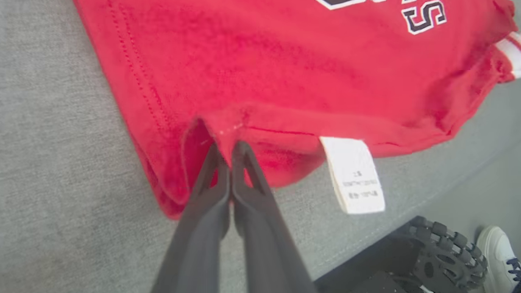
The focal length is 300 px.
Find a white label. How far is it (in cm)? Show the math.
Location: (352, 175)
Endpoints: (344, 138), (364, 214)
Apparent size = sqrt((364 - 344)^2 + (214 - 138)^2) = 79 px
Actual size: about 3.1 cm
Depth = focal length * actual size / apparent size = 300 * 3.1 / 79 = 11.8 cm
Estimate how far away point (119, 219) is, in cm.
13.0
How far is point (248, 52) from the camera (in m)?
0.164
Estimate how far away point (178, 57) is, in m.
0.148
